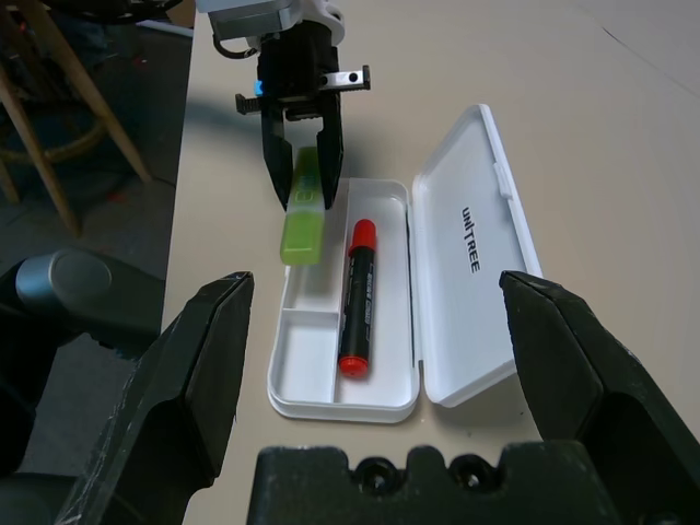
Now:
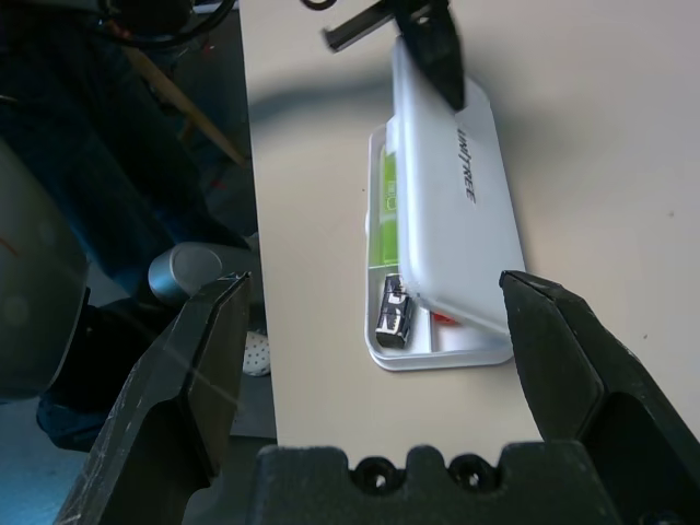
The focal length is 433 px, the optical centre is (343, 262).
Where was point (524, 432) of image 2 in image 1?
hidden
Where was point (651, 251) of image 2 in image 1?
hidden
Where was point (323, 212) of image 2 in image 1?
[243, 245]
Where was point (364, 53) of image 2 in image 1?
hidden
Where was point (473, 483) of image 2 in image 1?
on the gripper
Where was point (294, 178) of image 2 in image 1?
[219, 206]
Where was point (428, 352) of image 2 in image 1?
[329, 402]
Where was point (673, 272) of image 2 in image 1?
hidden
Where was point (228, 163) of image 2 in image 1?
[131, 179]
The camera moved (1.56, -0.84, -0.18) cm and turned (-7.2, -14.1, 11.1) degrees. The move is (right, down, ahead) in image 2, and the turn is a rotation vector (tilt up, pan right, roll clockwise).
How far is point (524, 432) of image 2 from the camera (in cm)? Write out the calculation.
Match in image 1: hidden, so can't triangulate
Estimated depth: about 21.1 cm
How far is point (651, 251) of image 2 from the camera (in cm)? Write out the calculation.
Match in image 1: hidden, so can't triangulate
Estimated depth: about 24.0 cm
